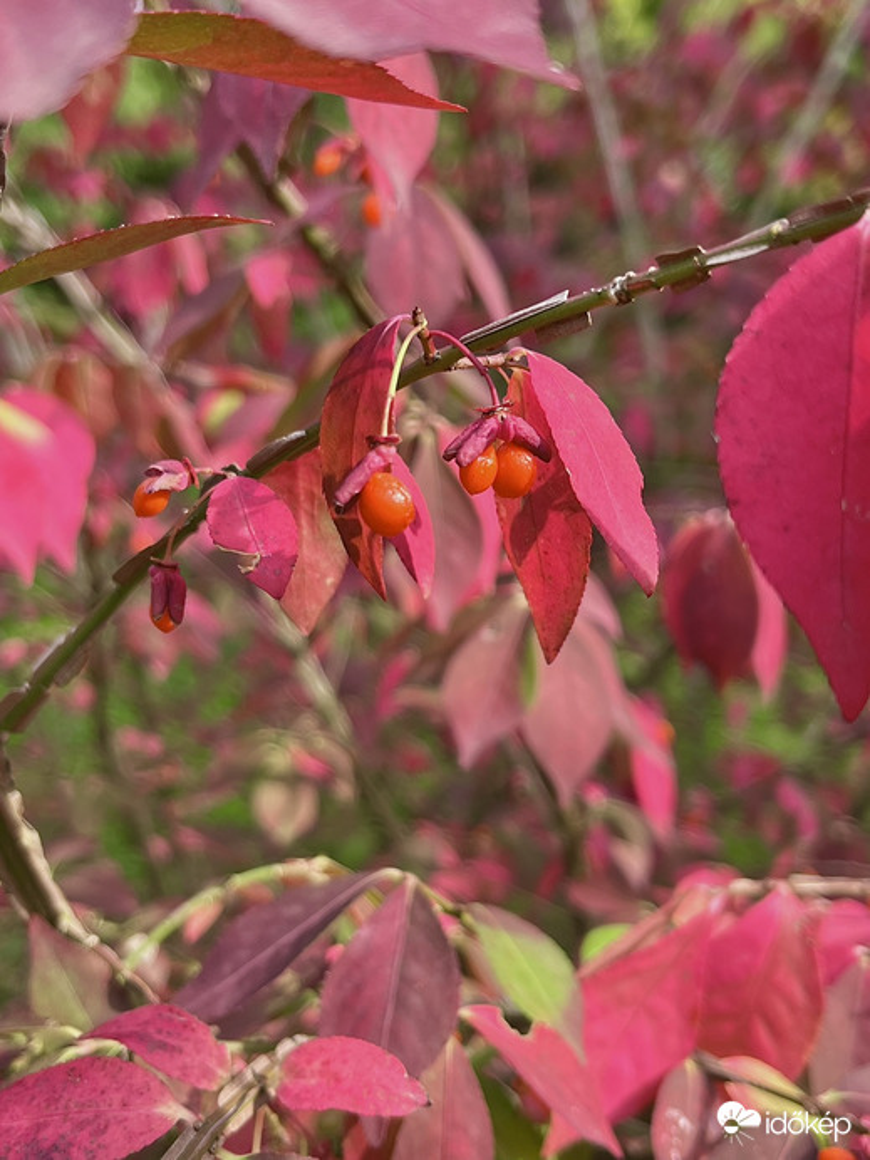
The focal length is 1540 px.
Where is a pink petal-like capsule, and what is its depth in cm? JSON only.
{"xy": [168, 592], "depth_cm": 25.0}
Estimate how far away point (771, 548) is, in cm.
20.8
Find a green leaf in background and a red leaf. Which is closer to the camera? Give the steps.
Green leaf in background: pixel (530, 969), depth ≈ 31.5 cm
Red leaf: pixel (269, 57), depth ≈ 19.8 cm
Comparison: 19.8 < 31.5
Closer to the camera: red leaf
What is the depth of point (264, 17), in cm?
19.2
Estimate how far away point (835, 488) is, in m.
0.209
